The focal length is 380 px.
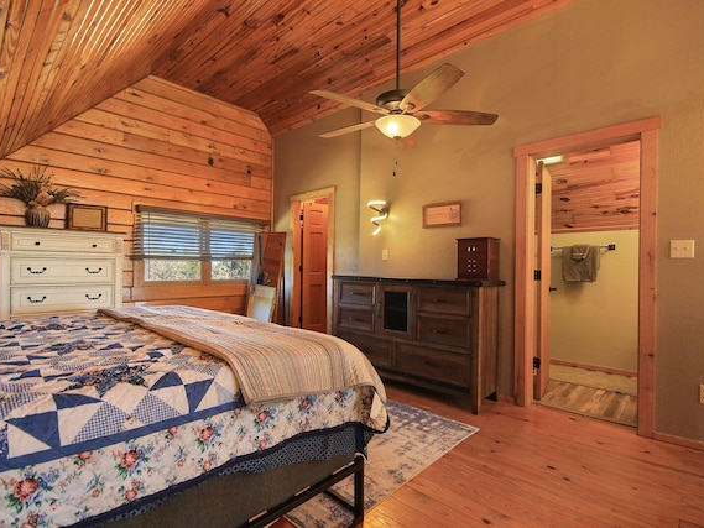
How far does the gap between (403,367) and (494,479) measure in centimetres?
136

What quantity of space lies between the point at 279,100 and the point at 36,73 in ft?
10.2

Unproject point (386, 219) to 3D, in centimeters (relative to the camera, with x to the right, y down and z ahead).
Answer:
(36, -47, 405)

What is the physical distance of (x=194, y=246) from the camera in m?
4.59

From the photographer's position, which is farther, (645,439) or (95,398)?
(645,439)

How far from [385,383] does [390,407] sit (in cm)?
65

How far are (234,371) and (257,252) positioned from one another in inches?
159

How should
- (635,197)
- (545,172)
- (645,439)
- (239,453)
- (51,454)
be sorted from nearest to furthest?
(51,454) < (239,453) < (645,439) < (545,172) < (635,197)

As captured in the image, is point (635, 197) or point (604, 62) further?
point (635, 197)

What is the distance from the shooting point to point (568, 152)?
3.02m

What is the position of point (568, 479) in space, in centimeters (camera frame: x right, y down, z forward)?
(114, 114, 205)

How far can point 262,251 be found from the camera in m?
5.13

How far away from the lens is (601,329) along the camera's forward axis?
4357mm

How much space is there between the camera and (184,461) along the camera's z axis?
3.71 feet

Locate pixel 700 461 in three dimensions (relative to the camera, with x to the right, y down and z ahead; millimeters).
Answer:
(2008, 1142, 2266)

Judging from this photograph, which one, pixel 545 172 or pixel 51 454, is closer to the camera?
pixel 51 454

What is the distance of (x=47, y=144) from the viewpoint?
3535 millimetres

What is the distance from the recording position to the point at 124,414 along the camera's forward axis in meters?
1.03

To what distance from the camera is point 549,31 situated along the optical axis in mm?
3036

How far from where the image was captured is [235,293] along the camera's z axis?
5017 mm

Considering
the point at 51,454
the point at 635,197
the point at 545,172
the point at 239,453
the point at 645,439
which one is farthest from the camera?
the point at 635,197

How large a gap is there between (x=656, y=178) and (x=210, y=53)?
3.93 m

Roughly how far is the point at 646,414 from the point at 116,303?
4.19 meters
